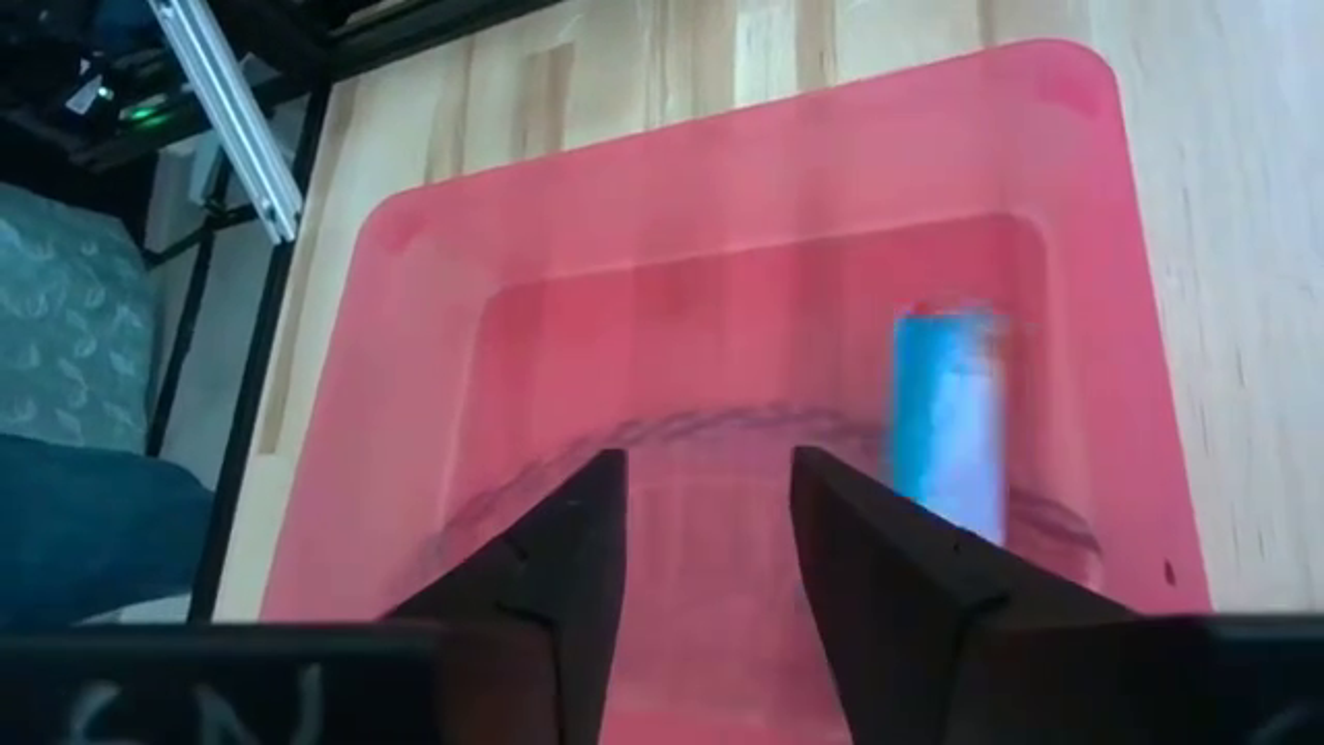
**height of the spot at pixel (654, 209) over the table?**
1.1 inches

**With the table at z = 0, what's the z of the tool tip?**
4.9 inches

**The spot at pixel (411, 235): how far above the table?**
2.0 inches

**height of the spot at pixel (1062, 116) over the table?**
1.9 inches

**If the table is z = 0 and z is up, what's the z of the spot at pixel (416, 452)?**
0.9 inches

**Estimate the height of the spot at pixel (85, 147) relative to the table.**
0.9 inches

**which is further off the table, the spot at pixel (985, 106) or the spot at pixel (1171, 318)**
the spot at pixel (985, 106)

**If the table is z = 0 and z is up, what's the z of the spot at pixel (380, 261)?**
2.2 inches

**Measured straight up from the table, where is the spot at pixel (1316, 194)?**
0.0 inches

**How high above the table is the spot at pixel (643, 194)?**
1.5 inches

